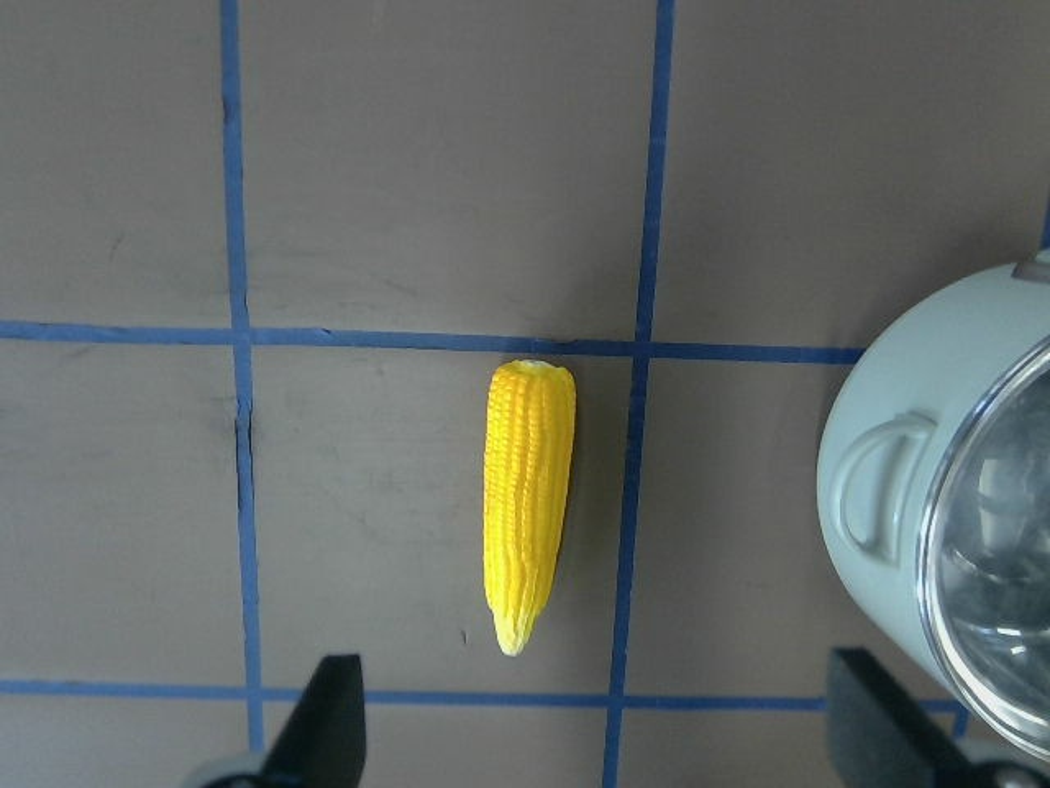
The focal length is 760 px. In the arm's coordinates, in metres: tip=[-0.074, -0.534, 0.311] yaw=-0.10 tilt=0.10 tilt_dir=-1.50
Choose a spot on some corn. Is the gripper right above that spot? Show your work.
Corn: at (530, 393)
Where the gripper would land: (543, 403)
Offset right in the image ≈ -0.008 m
Offset up in the image ≈ 0.005 m
Image right, in the arm's axes = (cos(yaw), sin(yaw)) = (cos(-0.10), sin(-0.10)) = (0.995, -0.100)
Image up, in the arm's axes = (-sin(yaw), cos(yaw)) = (0.100, 0.995)
Move = offset right × image right + offset up × image up = -0.008 × (0.995, -0.100) + 0.005 × (0.100, 0.995) = (-0.007, 0.006) m
Target = tip + move = (-0.074, -0.534) + (-0.007, 0.006) = (-0.081, -0.528) m
Length of the move = √((-0.007)² + 0.006²) = 0.009 m
Lined up (within 0.02 m)? 0.009 < 0.02, so yes
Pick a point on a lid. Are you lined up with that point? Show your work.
Lid: at (986, 549)
Where the gripper would land: (543, 403)
Offset right in the image ≈ 0.255 m
Offset up in the image ≈ -0.089 m
Image right, in the arm's axes = (cos(yaw), sin(yaw)) = (cos(-0.10), sin(-0.10)) = (0.995, -0.100)
Image up, in the arm's axes = (-sin(yaw), cos(yaw)) = (0.100, 0.995)
Move = offset right × image right + offset up × image up = 0.255 × (0.995, -0.100) + (-0.089) × (0.100, 0.995) = (0.245, -0.114) m
Target = tip + move = (-0.074, -0.534) + (0.245, -0.114) = (0.171, -0.648) m
Length of the move = √(0.245² + (-0.114)²) = 0.270 m
Lined up (within 0.02 m)? 0.270 ≥ 0.02, so no
